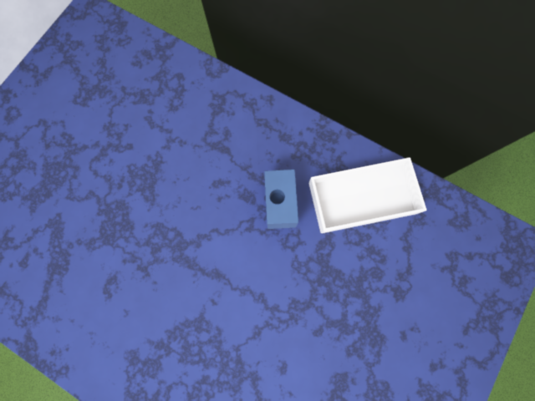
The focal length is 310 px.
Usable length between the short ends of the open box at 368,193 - 0.158 m
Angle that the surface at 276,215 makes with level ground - 0°
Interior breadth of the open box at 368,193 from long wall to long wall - 0.082 m
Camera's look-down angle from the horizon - 78°
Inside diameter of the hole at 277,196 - 0.023 m
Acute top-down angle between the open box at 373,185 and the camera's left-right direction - 11°
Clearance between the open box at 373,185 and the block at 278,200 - 0.028 m
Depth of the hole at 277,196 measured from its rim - 0.022 m
